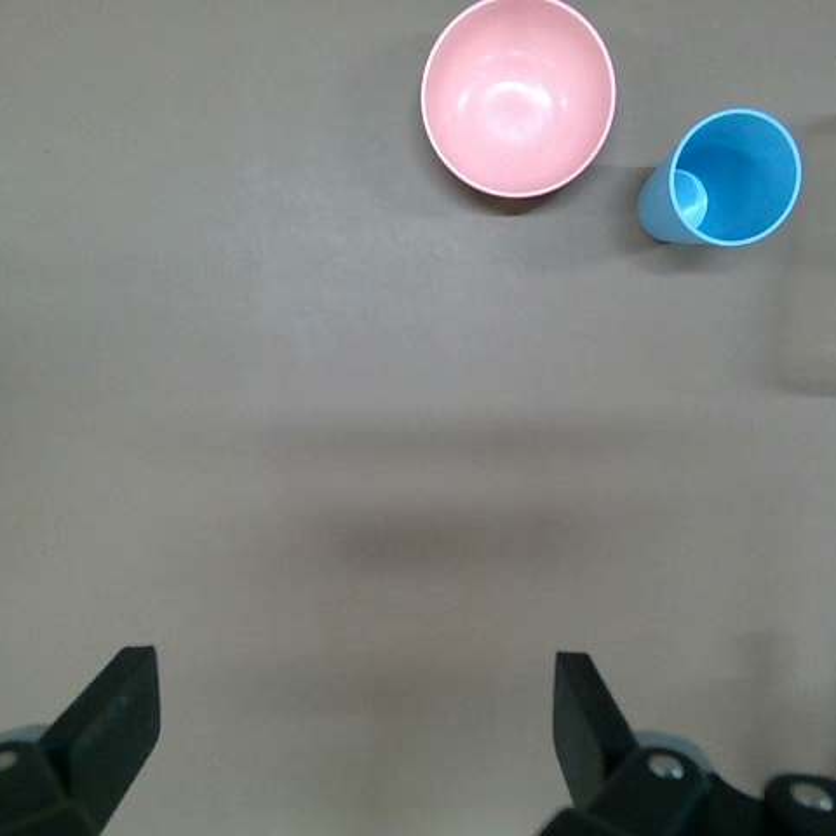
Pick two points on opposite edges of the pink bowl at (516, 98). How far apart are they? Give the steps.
Actual size ≈ 13.7 cm
Edge pixels: (420, 100), (617, 100)
Size in the image = 617 − 420 = 197 px
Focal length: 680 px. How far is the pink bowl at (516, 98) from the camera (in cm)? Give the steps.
Distance = focal length × actual size ÷ size in the image = 680 × 13.7 ÷ 197 = 47.3 cm
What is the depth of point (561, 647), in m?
0.580
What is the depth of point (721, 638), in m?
0.577
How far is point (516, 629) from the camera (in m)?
0.578
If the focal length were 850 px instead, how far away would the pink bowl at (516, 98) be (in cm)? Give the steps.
Distance = focal length × actual size ÷ size in the image = 850 × 13.7 ÷ 197 = 59.1 cm
